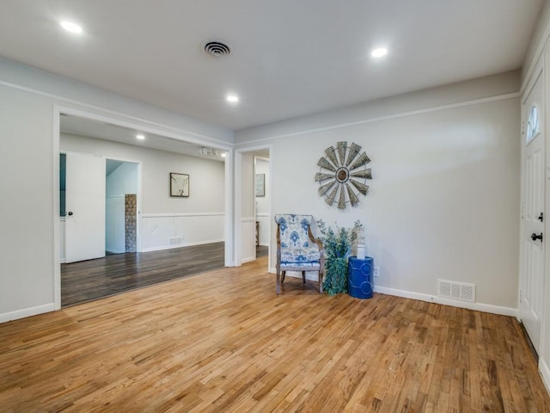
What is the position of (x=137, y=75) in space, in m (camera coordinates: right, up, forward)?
(-1.46, 1.40, 2.83)

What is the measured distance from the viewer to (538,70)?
1989 mm

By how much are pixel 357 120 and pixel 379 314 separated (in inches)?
97.7

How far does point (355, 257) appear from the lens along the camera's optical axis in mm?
3439

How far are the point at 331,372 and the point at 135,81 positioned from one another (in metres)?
3.41

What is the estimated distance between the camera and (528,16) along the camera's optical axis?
194 cm

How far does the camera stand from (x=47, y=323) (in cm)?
255

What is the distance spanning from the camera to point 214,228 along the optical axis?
26.4 ft

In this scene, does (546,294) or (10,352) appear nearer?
(546,294)

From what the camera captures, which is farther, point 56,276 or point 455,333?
point 56,276

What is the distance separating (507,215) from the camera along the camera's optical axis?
2.74m

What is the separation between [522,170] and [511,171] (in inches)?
4.4

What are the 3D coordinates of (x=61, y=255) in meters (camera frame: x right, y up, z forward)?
(-4.12, -0.95, 5.11)

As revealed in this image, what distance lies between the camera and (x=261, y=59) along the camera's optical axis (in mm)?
2523

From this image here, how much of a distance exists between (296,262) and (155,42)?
2791 millimetres

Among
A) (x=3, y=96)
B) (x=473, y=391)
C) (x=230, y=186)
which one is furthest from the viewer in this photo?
(x=230, y=186)

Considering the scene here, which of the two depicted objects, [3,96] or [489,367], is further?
[3,96]

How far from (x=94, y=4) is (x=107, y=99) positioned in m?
1.61

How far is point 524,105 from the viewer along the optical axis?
2510 mm

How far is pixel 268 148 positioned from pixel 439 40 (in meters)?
2.81

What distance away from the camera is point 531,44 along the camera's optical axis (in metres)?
2.19

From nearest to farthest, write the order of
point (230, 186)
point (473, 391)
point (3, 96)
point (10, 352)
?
1. point (473, 391)
2. point (10, 352)
3. point (3, 96)
4. point (230, 186)

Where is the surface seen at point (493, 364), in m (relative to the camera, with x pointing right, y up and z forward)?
(1.58, -1.14, 1.91)
